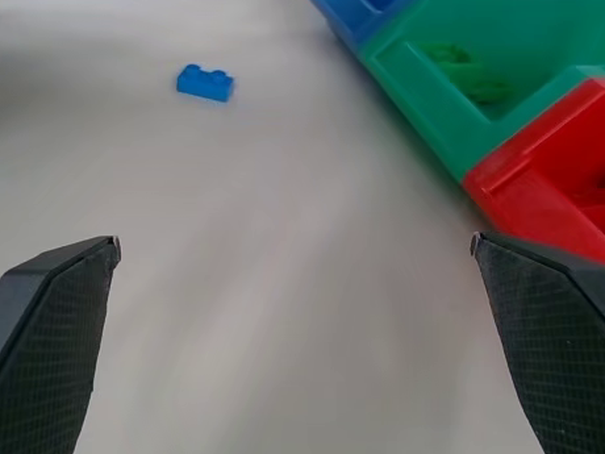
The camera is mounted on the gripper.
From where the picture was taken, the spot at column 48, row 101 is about 26.4 cm away.
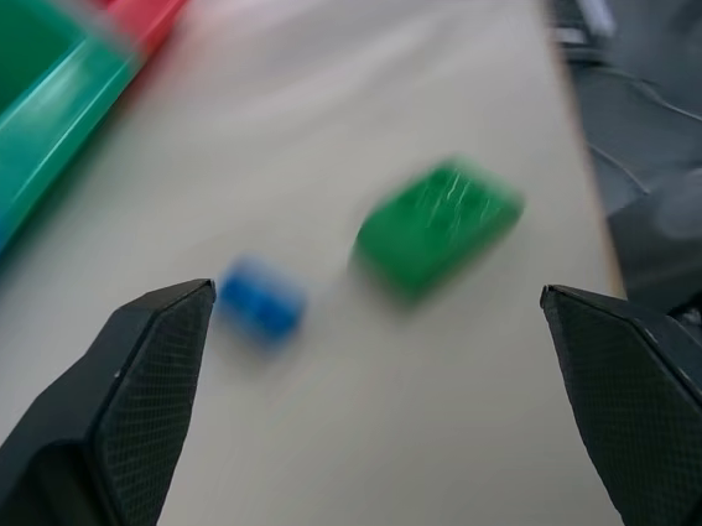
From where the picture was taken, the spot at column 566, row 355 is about 9.2 cm away.
